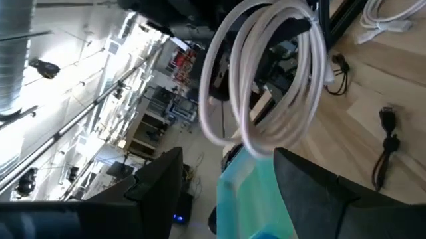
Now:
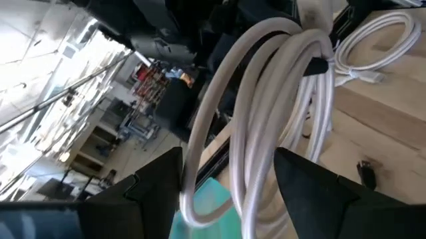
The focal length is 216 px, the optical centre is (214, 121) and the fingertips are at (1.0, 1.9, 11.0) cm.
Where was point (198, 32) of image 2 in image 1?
[215, 13]
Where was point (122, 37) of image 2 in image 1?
[164, 27]
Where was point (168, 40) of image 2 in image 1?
[194, 24]
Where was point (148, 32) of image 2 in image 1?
[182, 21]
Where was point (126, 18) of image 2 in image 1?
[165, 13]
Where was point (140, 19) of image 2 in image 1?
[175, 11]
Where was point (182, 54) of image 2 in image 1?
[206, 32]
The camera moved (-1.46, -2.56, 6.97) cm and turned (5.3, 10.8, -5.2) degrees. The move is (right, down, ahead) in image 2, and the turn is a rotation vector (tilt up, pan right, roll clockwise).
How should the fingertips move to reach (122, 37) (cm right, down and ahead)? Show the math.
Match in image 1: (164, 27)
Lens distortion: small
Corrected for the turn = (164, 27) rotated by (-5.3, -10.8, 5.2) degrees = (130, 39)
Disparity in x = 130 − 122 = 8 px, too small to triangulate
Depth ≈ 21.7 cm
Right of the camera = (x − centre x) × depth / focal length = (122 − 214) × 21.7 / 216 = -9.2 cm
Down from the camera = (y − centre y) × depth / focal length = (37 − 121) × 21.7 / 216 = -8.4 cm
From the fingertips = (right, down, depth) − fingertips = (-9.2, -8.4, 21.7) − (1.0, 1.9, 11.0) = (-10.2, -10.3, 10.7) cm
Between the fingers? no
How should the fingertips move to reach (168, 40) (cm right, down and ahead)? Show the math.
Match in image 1: (194, 24)
Lens distortion: small
Corrected for the turn = (194, 24) rotated by (-5.3, -10.8, 5.2) degrees = (161, 41)
Disparity in x = 161 − 168 = -7 px, too small to triangulate
Depth ≈ 19.5 cm
Right of the camera = (x − centre x) × depth / focal length = (168 − 214) × 19.5 / 216 = -4.2 cm
Down from the camera = (y − centre y) × depth / focal length = (40 − 121) × 19.5 / 216 = -7.3 cm
From the fingertips = (right, down, depth) − fingertips = (-4.2, -7.3, 19.5) − (1.0, 1.9, 11.0) = (-5.2, -9.2, 8.5) cm
Between the fingers? no
